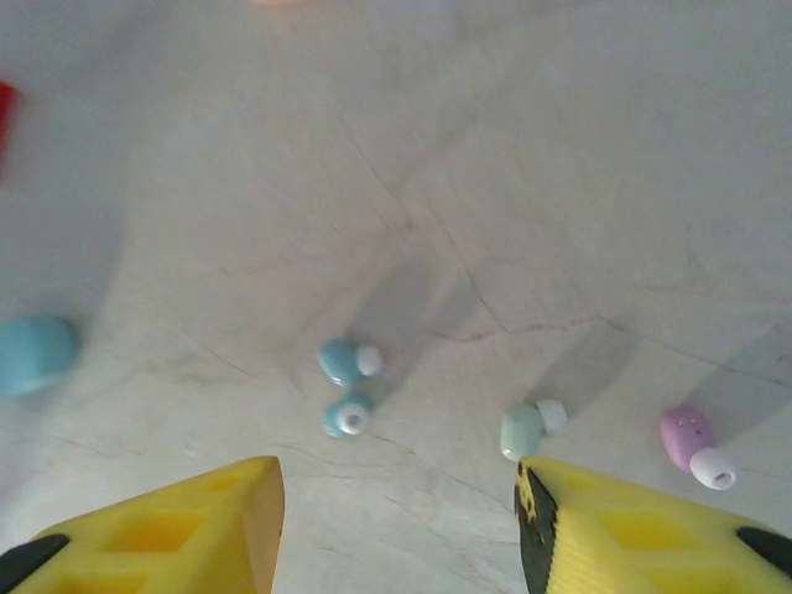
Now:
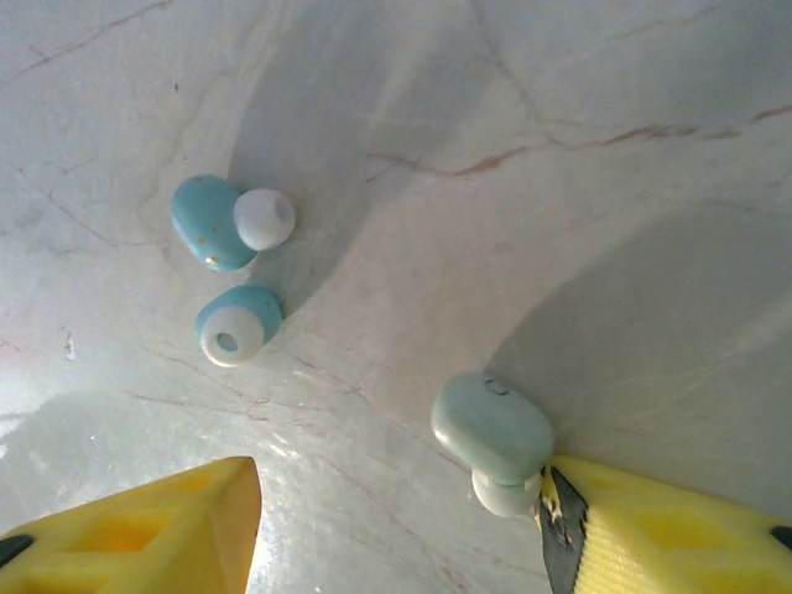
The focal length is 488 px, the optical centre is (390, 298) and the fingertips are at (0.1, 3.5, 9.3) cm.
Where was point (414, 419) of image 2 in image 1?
[444, 463]
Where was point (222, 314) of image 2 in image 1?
[349, 406]
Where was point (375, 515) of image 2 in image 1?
[417, 528]
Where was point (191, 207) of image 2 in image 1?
[332, 353]
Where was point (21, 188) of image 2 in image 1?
[183, 342]
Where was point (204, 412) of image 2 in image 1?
[304, 478]
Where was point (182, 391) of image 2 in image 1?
[288, 466]
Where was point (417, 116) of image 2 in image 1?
[445, 316]
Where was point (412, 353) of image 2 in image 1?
[442, 427]
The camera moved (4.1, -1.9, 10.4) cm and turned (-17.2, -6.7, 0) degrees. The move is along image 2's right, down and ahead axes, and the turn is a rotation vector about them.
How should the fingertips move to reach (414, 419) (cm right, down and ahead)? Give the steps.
Same point in image 1: (444, 463)
Lens distortion: small
Corrected for the turn = (444, 463) rotated by (17.2, 6.7, 0) degrees = (499, 312)
Disparity in y = 312 - 419 = -107 px
Pixels from centre = 312 - 298 = 14 px
Depth = (focal length * move down - pixels from centre * move ahead) / disparity = (488 * (-1.9) - 14 * 10.4) / (-107) = (-927.2 - 145.6) / (-107) = -1072.8 / (-107) = 10.0 cm
Right of the camera = (x - centre x) * depth / focal length = (414 - 390) * 10.0 / 488 = 0.5 cm
Down from the camera = (y - centre y) * depth / focal length = (419 - 298) * 10.0 / 488 = 2.5 cm
Offset = (right, down, depth) - fingertips = (0.5, 2.5, 10.0) - (0.1, 3.5, 9.3) = (0.4, -1.0, 0.7) cm
Between the fingers? maybe
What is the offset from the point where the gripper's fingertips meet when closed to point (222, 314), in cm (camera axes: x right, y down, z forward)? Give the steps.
Same point in image 1: (349, 406)
Lens distortion: small
Corrected for the turn = (349, 406) rotated by (17.2, 6.7, 0) degrees = (407, 257)
Disparity in x = 407 - 222 = 185 px
Pixels from centre = 407 - 390 = 17 px
Depth = (focal length * move right - pixels from centre * move ahead) / disparity = (488 * 4.1 - 17 * 10.4) / 185 = (2000.8 - 176.8) / 185 = 1824 / 185 = 9.9 cm
Right of the camera = (x - centre x) * depth / focal length = (222 - 390) * 9.9 / 488 = -3.4 cm
Down from the camera = (y - centre y) * depth / focal length = (314 - 298) * 9.9 / 488 = 0.3 cm
Offset = (right, down, depth) - fingertips = (-3.4, 0.3, 9.9) - (0.1, 3.5, 9.3) = (-3.5, -3.2, 0.6) cm
Between the fingers? no
